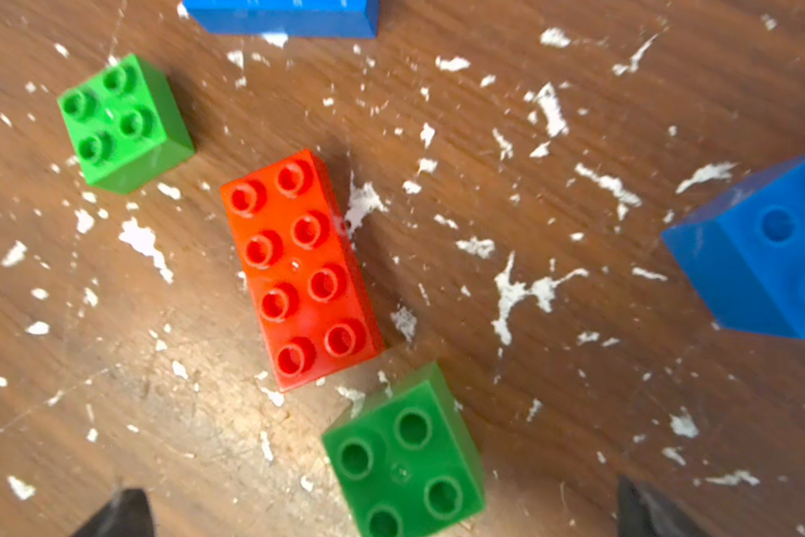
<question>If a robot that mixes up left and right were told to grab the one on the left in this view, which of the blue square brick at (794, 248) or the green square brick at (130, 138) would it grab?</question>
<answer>the blue square brick</answer>
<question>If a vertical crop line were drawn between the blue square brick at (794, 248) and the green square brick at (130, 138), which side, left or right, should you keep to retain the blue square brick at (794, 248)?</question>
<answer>right</answer>
